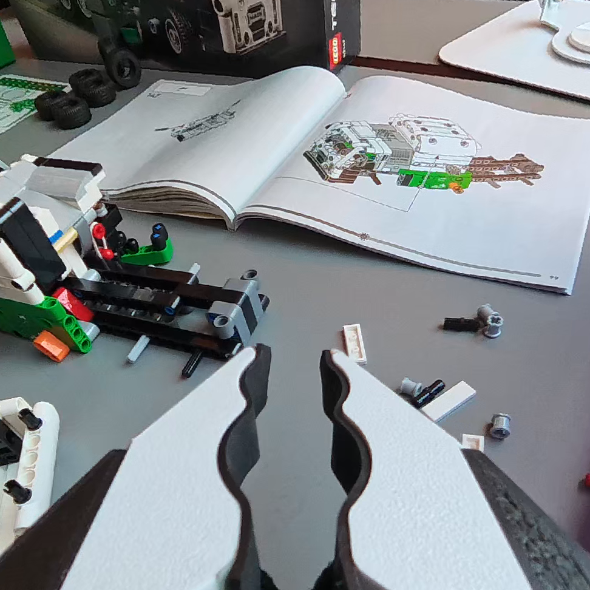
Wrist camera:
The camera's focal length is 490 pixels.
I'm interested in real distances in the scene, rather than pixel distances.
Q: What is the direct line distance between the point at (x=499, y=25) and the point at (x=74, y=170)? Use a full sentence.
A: The direct distance between the point at (x=499, y=25) and the point at (x=74, y=170) works out to 41.1 centimeters.
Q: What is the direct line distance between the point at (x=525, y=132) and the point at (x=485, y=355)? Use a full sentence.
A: The direct distance between the point at (x=525, y=132) and the point at (x=485, y=355) works out to 20.1 centimeters.
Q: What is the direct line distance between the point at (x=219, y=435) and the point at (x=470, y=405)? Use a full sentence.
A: The direct distance between the point at (x=219, y=435) and the point at (x=470, y=405) works out to 13.8 centimeters.
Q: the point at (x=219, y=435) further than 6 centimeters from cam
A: Yep
